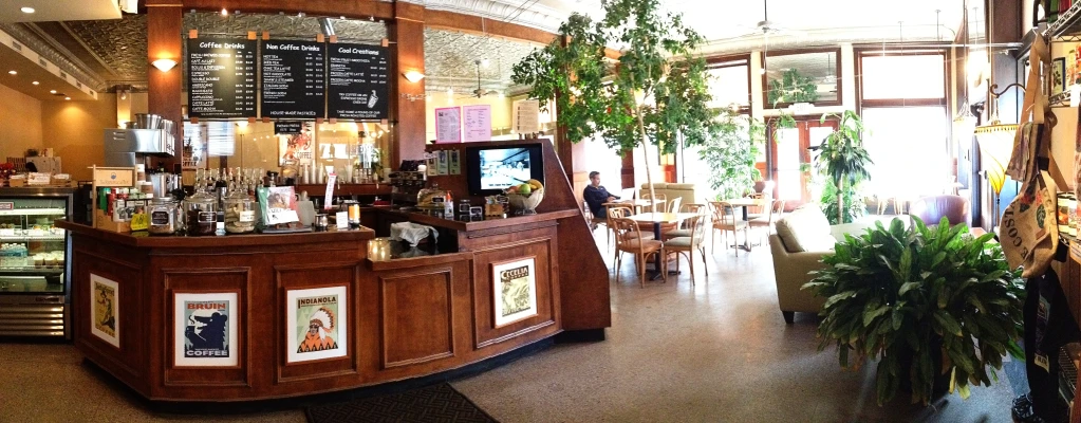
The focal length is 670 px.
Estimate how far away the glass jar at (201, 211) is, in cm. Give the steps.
Edge pixels: (201, 191), (201, 235)
Real span ≈ 24.0 cm
Span in the image = 235 - 191 = 44 px
Depth = focal length * real span / span in the image = 670 * 24.0 / 44 = 365.5 cm
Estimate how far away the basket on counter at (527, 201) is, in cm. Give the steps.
Edge pixels: (507, 201), (543, 195)
Real span ≈ 25.3 cm
Span in the image = sqrt((543 - 507)^2 + (201 - 195)^2) = 36 px
Depth = focal length * real span / span in the image = 670 * 25.3 / 36 = 470.9 cm
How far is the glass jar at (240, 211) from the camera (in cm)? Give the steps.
Edge pixels: (240, 194), (240, 233)
Real span ≈ 22.0 cm
Span in the image = 233 - 194 = 39 px
Depth = focal length * real span / span in the image = 670 * 22.0 / 39 = 377.9 cm
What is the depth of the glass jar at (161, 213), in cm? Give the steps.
Edge pixels: (163, 197), (163, 234)
Real span ≈ 20.6 cm
Span in the image = 234 - 197 = 37 px
Depth = focal length * real span / span in the image = 670 * 20.6 / 37 = 373.0 cm
